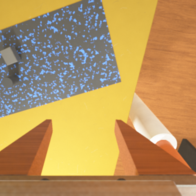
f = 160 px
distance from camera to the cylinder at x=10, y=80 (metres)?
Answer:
0.374 m.
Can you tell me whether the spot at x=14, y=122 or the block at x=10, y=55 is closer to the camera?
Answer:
The block at x=10, y=55.
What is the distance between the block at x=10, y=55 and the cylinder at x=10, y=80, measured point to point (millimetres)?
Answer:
62 mm.
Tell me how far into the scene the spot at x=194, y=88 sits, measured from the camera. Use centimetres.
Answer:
129.4 cm.
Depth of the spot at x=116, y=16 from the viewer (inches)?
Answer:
15.0 in.
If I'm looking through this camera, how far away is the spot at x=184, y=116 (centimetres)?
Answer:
137.6 cm.
